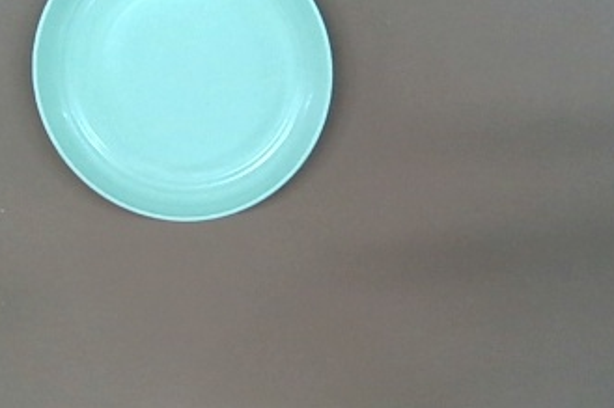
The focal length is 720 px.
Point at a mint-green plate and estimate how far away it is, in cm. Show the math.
Pixel: (183, 47)
Opposite edges: (34, 70), (331, 70)
Apparent size = 331 - 34 = 297 px
Real size ≈ 19.6 cm
Depth = focal length * real size / apparent size = 720 * 19.6 / 297 = 47.5 cm
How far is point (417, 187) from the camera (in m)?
0.53
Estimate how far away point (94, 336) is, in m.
0.56
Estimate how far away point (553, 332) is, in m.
0.57
